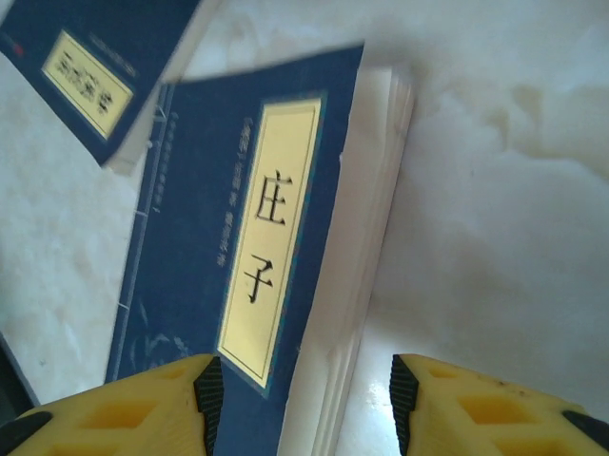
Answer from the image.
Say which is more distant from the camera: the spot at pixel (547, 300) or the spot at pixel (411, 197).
It would be the spot at pixel (411, 197).
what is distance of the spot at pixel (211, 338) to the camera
Depth: 14.5 cm.
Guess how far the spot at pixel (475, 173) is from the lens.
Looks like 12.3 cm.
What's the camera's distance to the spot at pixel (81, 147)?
23.8 cm or so.
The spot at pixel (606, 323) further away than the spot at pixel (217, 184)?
nope
